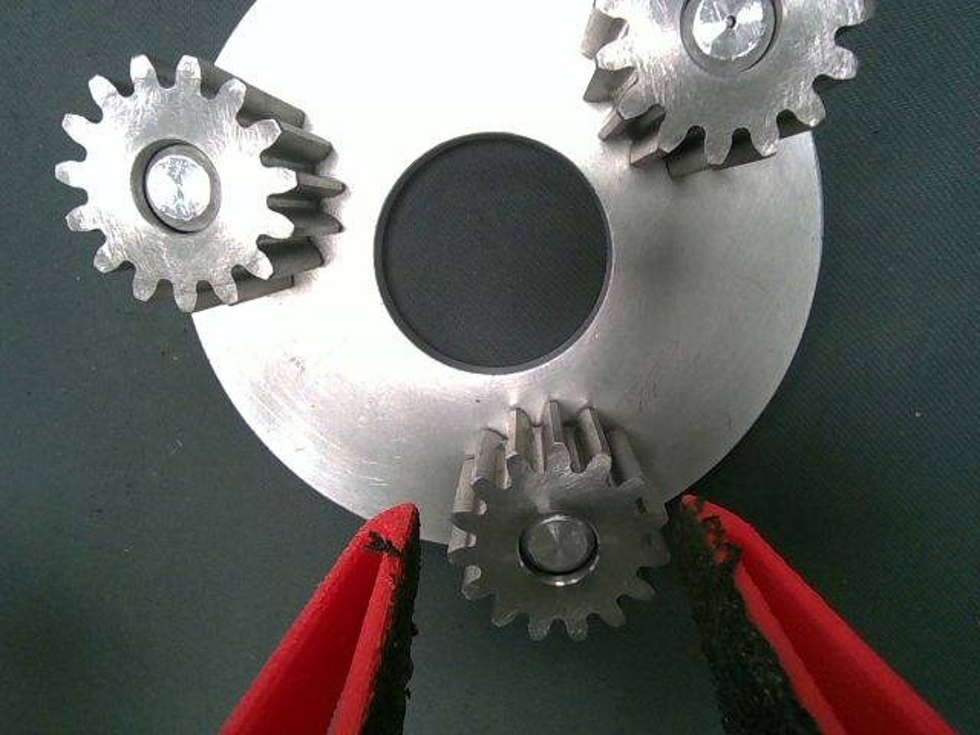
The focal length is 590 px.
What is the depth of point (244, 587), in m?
0.15
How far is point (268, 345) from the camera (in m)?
0.13
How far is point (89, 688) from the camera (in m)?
0.17
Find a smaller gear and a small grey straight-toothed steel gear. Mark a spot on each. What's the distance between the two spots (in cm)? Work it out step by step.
Smaller gear: pixel (559, 519), depth ≈ 10.6 cm
Small grey straight-toothed steel gear: pixel (699, 77), depth ≈ 9.1 cm
Difference in the image plane ≈ 7.6 cm
Depth difference = 10.6 - 9.1 = 1.5 cm
Distance = sqrt(difference in the image plane^2 + depth difference^2) = sqrt(7.6^2 + 1.5^2) = 7.7 cm
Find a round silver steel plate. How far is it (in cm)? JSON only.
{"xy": [682, 356], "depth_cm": 12.8}
